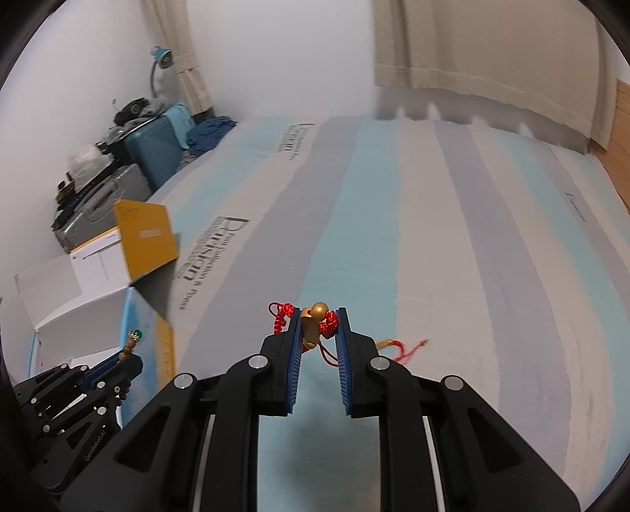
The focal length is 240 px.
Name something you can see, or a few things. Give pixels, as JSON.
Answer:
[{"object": "red braided cord bracelet", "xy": [329, 325]}]

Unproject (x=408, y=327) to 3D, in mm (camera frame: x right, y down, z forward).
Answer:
(120, 98, 312)

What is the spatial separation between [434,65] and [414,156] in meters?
0.416

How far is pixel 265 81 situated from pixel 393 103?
594mm

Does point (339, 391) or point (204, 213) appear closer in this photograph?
point (339, 391)

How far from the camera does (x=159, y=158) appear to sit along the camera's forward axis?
2.716 feet

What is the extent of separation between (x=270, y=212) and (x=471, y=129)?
0.872 meters

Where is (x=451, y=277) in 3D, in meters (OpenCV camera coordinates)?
(0.215, 0.034, 0.365)

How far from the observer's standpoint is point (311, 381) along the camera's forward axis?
27.4 cm

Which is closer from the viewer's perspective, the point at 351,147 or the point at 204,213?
the point at 204,213

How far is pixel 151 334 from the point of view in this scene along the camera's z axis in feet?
0.881

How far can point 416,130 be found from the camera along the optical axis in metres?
0.786

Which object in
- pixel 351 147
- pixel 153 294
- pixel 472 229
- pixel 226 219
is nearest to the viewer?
pixel 153 294

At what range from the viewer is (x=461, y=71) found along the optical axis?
582 mm

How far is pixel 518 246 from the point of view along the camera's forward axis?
1.263 feet

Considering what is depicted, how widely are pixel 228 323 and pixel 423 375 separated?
0.952 ft

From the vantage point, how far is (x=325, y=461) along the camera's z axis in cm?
20.1

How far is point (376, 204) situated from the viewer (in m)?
0.527
